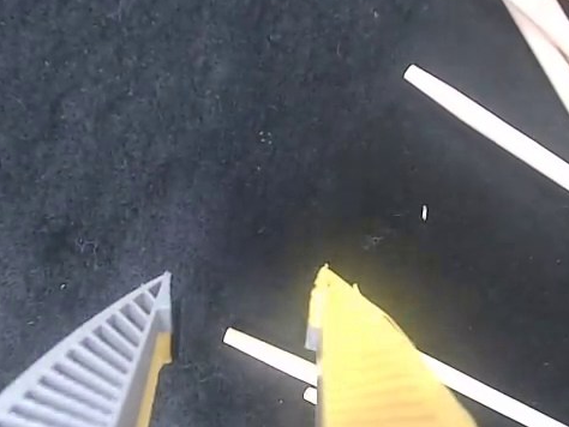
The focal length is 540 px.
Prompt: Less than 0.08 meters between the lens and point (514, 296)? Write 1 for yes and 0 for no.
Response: 0

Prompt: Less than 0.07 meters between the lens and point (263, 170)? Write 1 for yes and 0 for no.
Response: 0

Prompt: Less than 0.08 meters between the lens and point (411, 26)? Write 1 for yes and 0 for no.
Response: 0

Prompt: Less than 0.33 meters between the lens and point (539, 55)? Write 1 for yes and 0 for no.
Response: 1

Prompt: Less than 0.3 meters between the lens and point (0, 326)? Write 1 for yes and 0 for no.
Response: 1

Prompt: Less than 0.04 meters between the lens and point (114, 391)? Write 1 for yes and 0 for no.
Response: 0

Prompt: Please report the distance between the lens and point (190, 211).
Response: 0.154 meters.

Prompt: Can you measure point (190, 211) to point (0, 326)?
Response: ~0.064 meters

